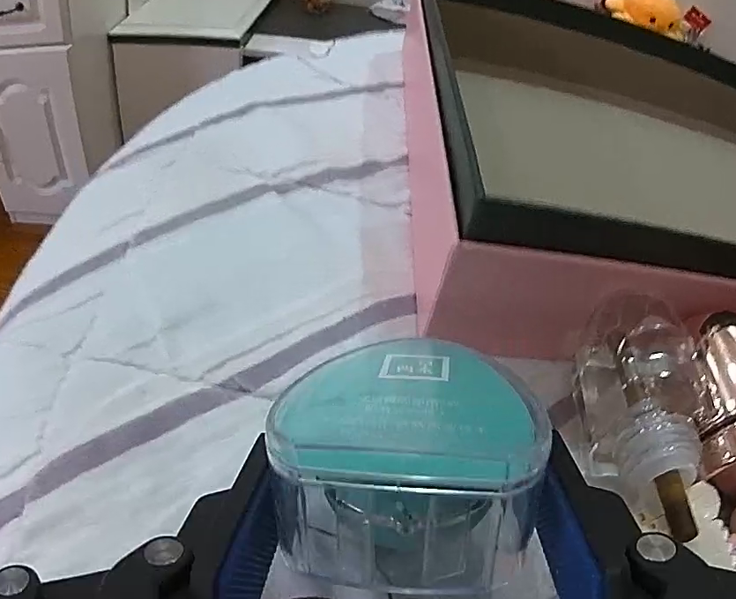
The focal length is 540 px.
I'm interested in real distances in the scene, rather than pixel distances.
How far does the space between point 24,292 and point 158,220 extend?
2.23 inches

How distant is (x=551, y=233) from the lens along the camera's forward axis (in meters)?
0.141

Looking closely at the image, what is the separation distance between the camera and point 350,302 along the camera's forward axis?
0.577 ft

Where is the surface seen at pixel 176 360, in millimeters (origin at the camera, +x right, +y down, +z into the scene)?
(-56, 18, 151)

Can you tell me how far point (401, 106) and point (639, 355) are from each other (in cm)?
18.8

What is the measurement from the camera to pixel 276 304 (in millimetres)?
170

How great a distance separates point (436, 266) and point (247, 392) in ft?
0.215

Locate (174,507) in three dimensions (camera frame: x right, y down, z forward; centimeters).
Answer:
(-4.9, 5.1, 12.2)

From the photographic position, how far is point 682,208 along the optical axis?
249mm

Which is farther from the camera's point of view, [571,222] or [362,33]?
[362,33]

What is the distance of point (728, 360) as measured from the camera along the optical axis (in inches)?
5.51

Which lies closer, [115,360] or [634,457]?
[634,457]

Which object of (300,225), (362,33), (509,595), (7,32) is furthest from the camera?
(362,33)

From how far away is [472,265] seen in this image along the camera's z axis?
14.8 centimetres

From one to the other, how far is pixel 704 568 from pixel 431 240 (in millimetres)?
125

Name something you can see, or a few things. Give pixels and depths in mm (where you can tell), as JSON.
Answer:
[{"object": "clear bottle", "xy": [646, 378]}, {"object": "teal lid", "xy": [408, 413], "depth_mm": 97}]

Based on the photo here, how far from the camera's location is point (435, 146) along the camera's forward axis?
177mm

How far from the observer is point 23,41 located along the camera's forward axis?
0.792 metres
